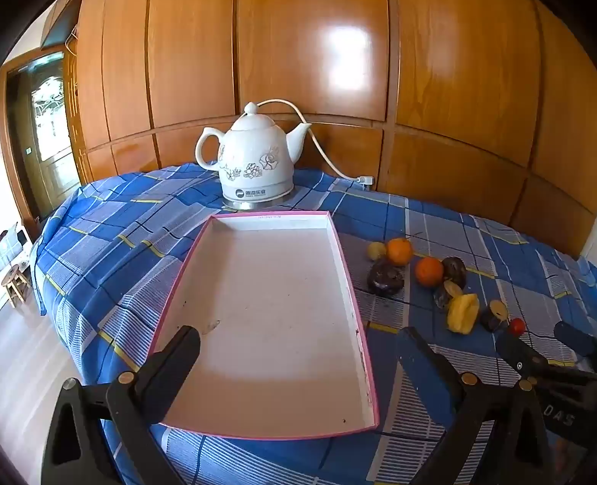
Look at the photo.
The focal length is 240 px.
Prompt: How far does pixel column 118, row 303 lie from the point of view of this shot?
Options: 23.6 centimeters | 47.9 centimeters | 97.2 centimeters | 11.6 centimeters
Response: 23.6 centimeters

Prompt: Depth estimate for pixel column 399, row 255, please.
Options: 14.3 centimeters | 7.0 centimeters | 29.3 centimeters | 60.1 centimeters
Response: 29.3 centimeters

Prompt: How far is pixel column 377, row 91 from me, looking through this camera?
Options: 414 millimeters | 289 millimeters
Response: 414 millimeters

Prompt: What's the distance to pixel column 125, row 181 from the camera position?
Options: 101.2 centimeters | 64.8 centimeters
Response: 64.8 centimeters

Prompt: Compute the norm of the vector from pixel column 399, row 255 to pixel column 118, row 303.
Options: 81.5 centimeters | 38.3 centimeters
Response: 38.3 centimeters

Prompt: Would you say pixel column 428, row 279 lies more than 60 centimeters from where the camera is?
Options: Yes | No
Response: No

